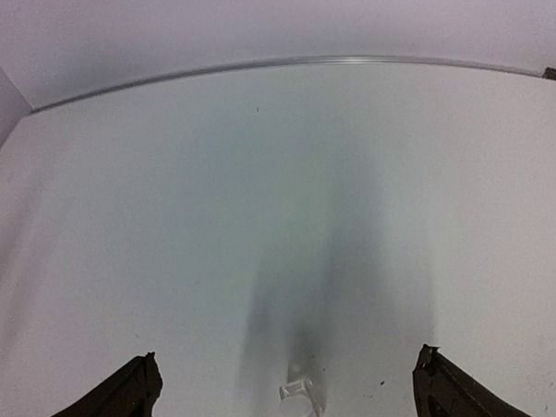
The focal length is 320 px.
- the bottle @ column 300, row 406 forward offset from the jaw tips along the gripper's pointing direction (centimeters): 5.8
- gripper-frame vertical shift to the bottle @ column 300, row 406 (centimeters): down by 12.9
